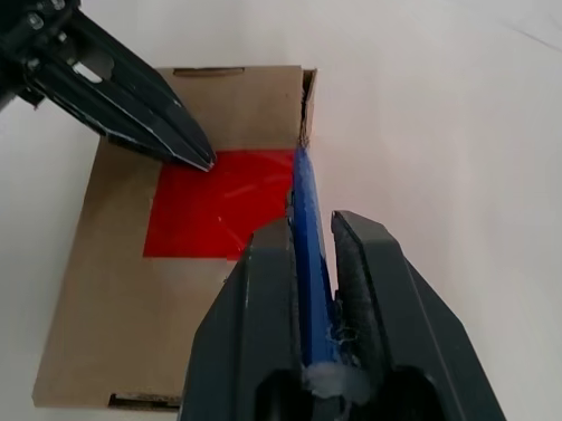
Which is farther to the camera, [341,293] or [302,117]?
[302,117]

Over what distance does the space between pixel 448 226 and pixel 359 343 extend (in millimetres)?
174

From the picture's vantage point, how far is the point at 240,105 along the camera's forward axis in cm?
19.4

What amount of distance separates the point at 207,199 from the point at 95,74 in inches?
2.58

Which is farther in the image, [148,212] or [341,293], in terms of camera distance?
[148,212]

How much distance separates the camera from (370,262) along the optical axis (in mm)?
71

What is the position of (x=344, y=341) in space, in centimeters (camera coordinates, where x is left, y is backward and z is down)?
(-1.0, -6.7, 2.0)

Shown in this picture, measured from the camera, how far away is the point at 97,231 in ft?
0.57

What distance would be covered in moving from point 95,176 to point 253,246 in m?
0.13

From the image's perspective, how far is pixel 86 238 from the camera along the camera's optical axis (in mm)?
174

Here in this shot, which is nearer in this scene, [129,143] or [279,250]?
[279,250]

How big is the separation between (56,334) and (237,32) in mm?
208

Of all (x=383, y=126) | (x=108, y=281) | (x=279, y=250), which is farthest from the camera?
(x=383, y=126)

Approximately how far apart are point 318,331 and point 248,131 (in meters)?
0.13

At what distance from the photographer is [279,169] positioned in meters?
0.18

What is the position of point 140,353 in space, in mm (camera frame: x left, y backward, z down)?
(48, -153, 49)

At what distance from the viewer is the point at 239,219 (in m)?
0.17

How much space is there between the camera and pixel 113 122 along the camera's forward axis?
0.16 metres

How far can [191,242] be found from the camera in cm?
16.7

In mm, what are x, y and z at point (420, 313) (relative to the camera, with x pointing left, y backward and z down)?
(-20, -64, 15)

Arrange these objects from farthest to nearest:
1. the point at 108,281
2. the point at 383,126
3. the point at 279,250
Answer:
the point at 383,126, the point at 108,281, the point at 279,250

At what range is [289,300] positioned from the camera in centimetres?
6.6

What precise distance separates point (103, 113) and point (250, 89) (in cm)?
6.6
